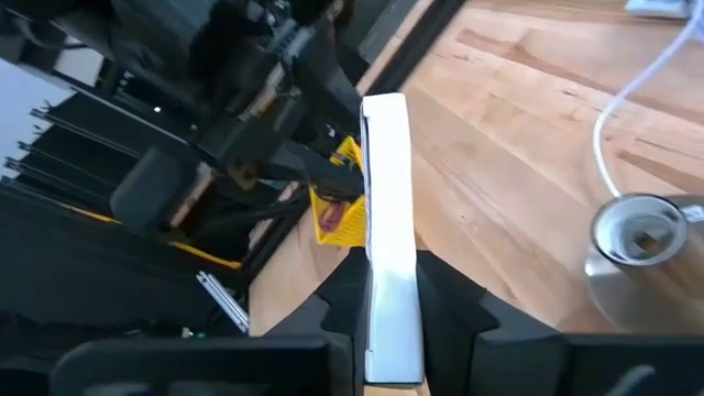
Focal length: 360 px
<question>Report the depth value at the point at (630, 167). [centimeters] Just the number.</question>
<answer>27.3</answer>
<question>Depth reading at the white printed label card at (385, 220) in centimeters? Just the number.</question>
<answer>10.0</answer>
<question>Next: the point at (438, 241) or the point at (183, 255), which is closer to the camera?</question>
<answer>point at (438, 241)</answer>
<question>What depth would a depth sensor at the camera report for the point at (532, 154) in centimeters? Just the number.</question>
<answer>34.9</answer>
